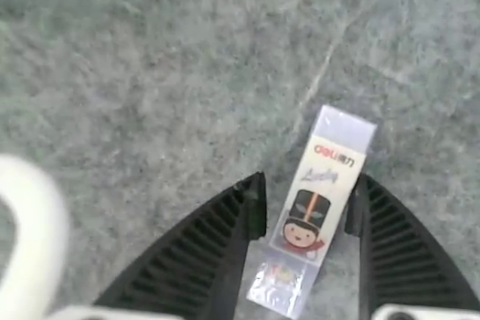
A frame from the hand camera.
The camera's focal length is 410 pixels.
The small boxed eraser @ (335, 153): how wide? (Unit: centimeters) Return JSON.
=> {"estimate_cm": 1.6}
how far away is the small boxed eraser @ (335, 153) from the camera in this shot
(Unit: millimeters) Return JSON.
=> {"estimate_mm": 115}
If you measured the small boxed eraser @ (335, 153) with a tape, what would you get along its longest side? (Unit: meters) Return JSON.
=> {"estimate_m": 0.061}
